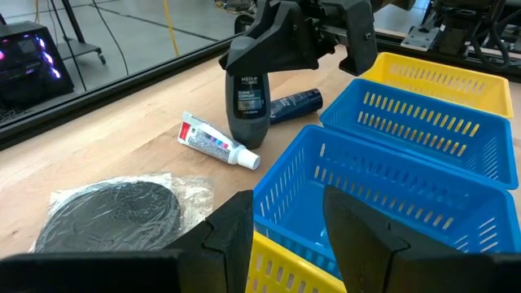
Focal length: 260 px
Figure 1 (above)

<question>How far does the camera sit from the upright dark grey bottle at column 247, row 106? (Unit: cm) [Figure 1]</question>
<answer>26.1 centimeters.</answer>
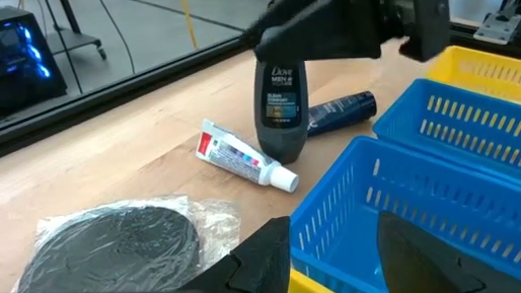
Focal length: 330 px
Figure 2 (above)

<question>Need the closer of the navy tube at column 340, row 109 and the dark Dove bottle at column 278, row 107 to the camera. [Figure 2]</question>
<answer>The dark Dove bottle.</answer>
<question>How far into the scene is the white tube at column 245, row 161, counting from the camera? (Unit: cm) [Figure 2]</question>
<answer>27.0 centimeters.</answer>
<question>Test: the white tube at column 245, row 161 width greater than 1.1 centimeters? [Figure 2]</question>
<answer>Yes.</answer>
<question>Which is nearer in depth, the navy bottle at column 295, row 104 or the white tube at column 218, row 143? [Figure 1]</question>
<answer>The white tube.</answer>
